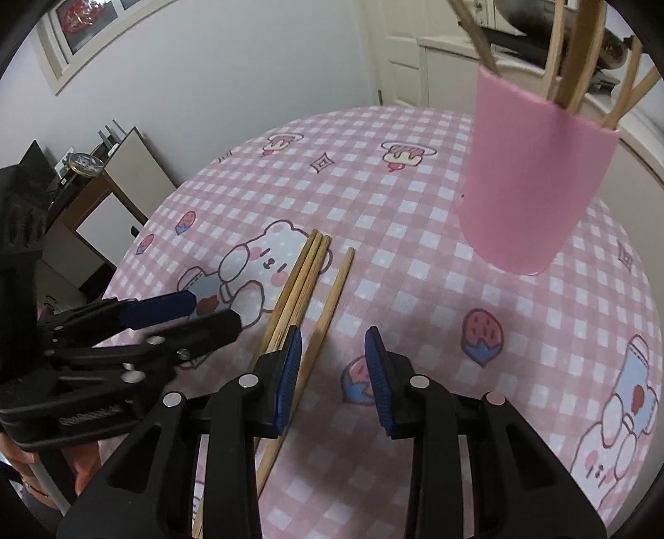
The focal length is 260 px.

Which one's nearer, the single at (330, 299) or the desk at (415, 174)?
The single.
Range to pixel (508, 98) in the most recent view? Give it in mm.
Around 65 millimetres.
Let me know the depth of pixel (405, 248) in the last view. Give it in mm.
Around 160 millimetres.
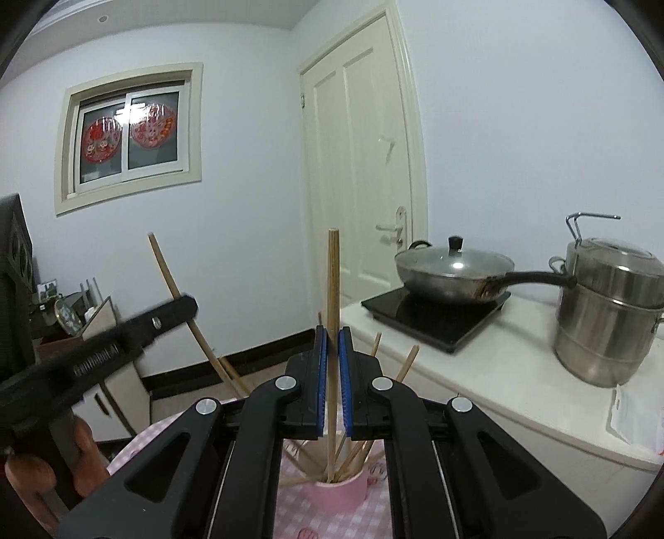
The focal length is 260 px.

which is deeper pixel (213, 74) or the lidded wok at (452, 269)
Pixel (213, 74).
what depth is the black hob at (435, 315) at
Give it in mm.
Around 539 millimetres.
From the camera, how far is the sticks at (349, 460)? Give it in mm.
Around 209 millimetres.
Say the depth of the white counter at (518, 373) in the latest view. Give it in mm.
Around 347 millimetres.
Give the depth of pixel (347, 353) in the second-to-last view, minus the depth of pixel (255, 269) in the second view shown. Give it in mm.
-1502 millimetres.
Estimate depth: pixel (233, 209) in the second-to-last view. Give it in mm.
Around 224 millimetres.
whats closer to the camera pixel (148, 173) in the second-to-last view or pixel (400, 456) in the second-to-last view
Pixel (400, 456) in the second-to-last view.
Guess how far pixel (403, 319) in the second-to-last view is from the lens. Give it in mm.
Around 136 millimetres.
